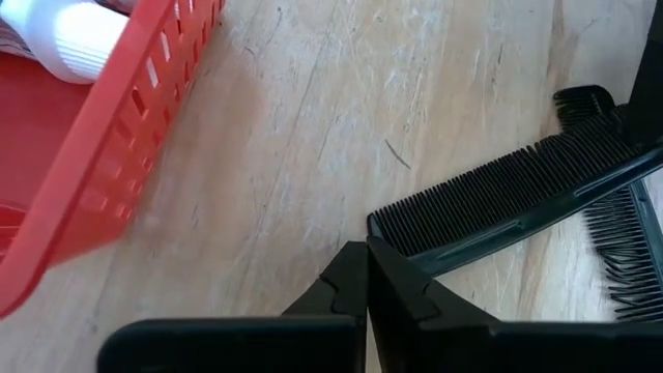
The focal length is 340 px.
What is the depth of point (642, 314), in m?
0.112
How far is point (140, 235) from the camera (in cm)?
9.2
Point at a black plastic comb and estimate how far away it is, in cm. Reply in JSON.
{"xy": [484, 210], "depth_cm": 11.0}
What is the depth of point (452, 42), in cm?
12.2
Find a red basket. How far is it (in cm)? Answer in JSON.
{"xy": [84, 133], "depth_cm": 6.1}
